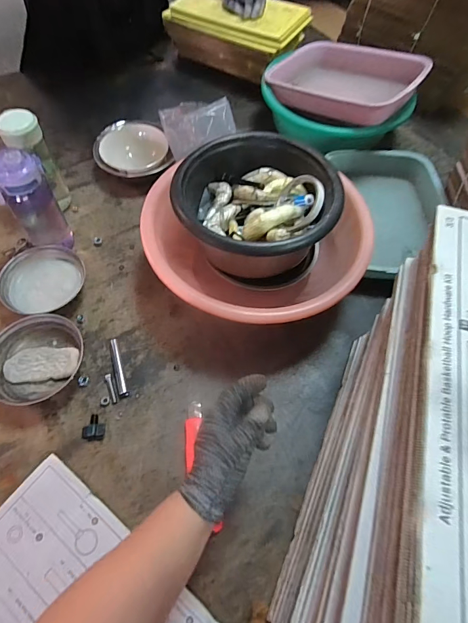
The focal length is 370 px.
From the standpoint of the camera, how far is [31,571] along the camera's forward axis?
0.471 m

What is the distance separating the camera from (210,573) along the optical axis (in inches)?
19.47

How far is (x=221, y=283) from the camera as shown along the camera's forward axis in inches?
28.37

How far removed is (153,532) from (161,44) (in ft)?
4.174

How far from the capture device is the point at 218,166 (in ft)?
2.048

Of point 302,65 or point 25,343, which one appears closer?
point 25,343

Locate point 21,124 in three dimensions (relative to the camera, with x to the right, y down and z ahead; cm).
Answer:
(-36.8, -32.5, 59.6)

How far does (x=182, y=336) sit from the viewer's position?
2.104 feet

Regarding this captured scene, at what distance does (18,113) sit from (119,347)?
0.443 m

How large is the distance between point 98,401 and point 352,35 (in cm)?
113.6

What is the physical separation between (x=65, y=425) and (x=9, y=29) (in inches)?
82.85

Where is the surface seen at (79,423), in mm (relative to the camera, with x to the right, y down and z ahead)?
(-238, 169, 566)

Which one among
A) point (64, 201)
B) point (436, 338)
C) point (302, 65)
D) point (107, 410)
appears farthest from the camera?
point (302, 65)

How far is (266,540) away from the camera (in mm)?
507

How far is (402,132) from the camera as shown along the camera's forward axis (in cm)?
91.5

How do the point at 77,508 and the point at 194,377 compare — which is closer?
the point at 77,508

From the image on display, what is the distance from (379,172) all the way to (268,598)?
79.5 cm

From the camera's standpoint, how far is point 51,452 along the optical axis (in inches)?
21.36

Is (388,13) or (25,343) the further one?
(388,13)

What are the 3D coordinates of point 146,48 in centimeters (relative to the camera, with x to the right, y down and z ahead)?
(-27.0, -80.8, 104.7)

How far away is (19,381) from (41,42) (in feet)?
3.122

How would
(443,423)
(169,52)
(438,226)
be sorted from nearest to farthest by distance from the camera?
(443,423)
(438,226)
(169,52)

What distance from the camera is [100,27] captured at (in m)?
0.930
